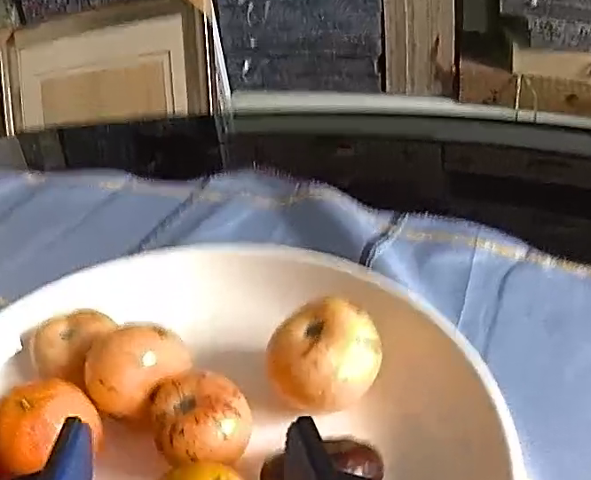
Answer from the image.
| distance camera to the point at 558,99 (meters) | 1.081 |
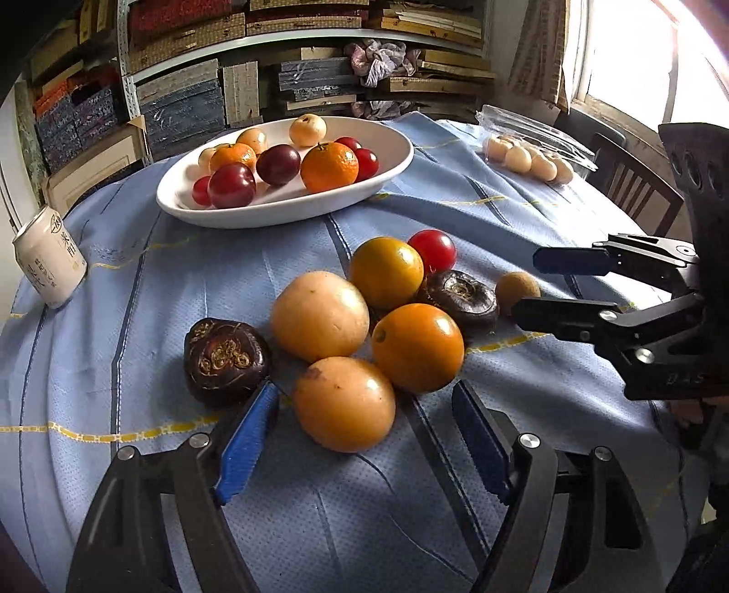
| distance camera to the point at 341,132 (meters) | 0.307 |
